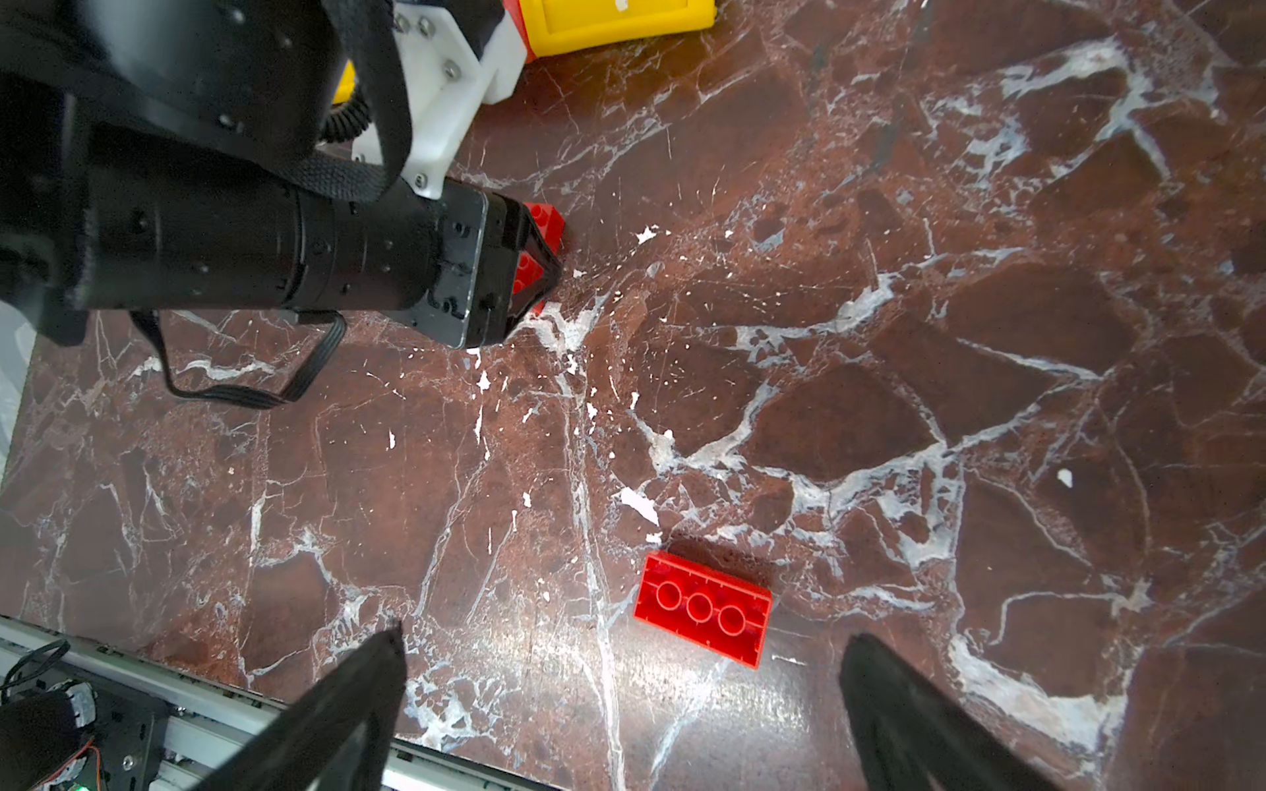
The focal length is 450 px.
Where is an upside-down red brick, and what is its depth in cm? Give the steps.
Position in the image: (702, 610)
Opposite edges: (640, 584), (766, 631)
Size in pixels = sqrt((766 - 640)^2 + (631 - 584)^2) = 134 px
True size: about 6.5 cm
Distance from the camera = focal length * true size / size in pixels = 450 * 6.5 / 134 = 21.8 cm
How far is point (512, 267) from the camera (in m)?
0.22
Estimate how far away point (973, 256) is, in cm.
22.9
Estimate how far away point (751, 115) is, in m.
0.28
